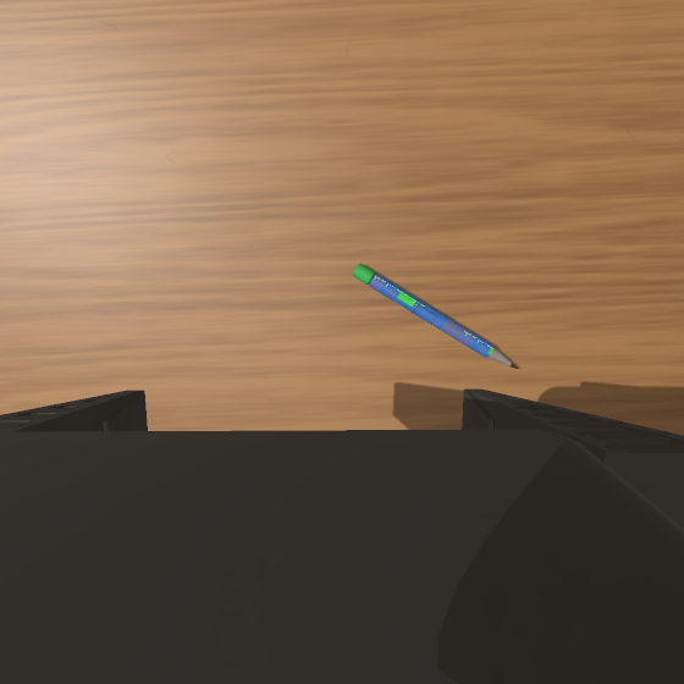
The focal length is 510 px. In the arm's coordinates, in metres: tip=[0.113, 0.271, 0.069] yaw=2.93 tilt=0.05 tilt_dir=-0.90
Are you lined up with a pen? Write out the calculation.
Pen: pixel (429, 314)
Where the gripper would land: (326, 343)
Gap right in the picture ≈ 0.052 m
Gap up in the picture ≈ 0.016 m
Picture right, in the arm's axes = (cos(yaw), sin(yaw)) = (cos(2.93), sin(2.93)) = (-0.978, 0.210)
Picture up, in the arm's axes = (-sin(yaw), cos(yaw)) = (-0.210, -0.978)
Move = gap right × picture right + gap up × picture up = 0.052 × (-0.978, 0.210) + 0.016 × (-0.210, -0.978) = (-0.054, -0.005) m
New position = tip + move = (0.113, 0.271) + (-0.054, -0.005) = (0.059, 0.266) m
Length of the move = √((-0.054)² + (-0.005)²) = 0.054 m
Lined up (within 0.02 m)? 0.054 ≥ 0.02, so no
